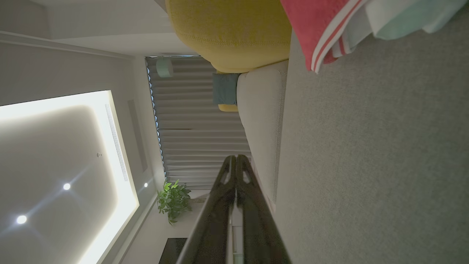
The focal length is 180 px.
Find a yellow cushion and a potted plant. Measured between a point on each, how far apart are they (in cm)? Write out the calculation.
Yellow cushion: pixel (236, 31), depth ≈ 46.8 cm
Potted plant: pixel (173, 196), depth ≈ 357.9 cm
Difference across the image ≈ 177.6 cm
Depth difference = 357.9 - 46.8 = 311.1 cm
Total distance = sqrt(difference across the image^2 + depth difference^2) = sqrt(177.6^2 + 311.1^2) = 358.2 cm
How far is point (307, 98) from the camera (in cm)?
26.5
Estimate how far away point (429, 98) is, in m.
0.106
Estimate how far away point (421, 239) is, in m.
0.114
